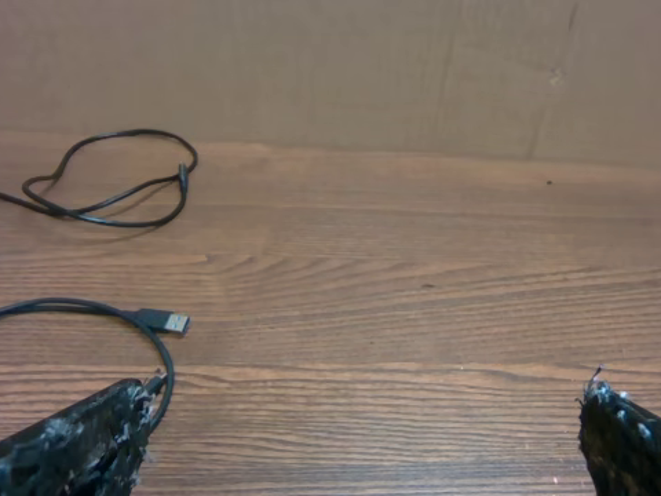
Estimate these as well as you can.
**Question:** Looking at this photo, would you say the silver plug seen at (175, 324) is nearer to the camera than the spot at (114, 174)? Answer yes or no.
**Answer:** yes

**Question:** How far into the scene is the spot at (481, 44), counting from the camera?
**Answer:** 54.4 centimeters

**Question:** Which lies at a shorter distance from the camera: the spot at (157, 258) or the spot at (324, 470)?
**Answer:** the spot at (324, 470)

